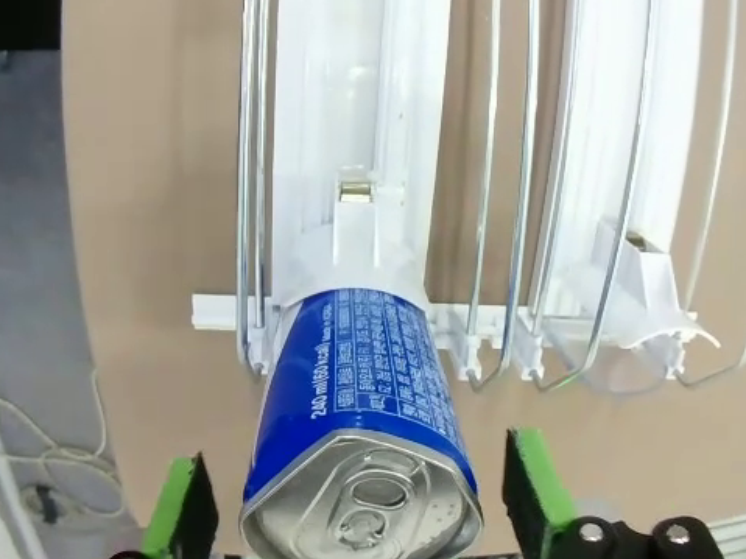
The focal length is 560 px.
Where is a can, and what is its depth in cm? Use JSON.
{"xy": [360, 488], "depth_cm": 11.1}
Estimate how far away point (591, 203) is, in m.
0.225
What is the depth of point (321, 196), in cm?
22.2
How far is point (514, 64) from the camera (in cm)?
20.5
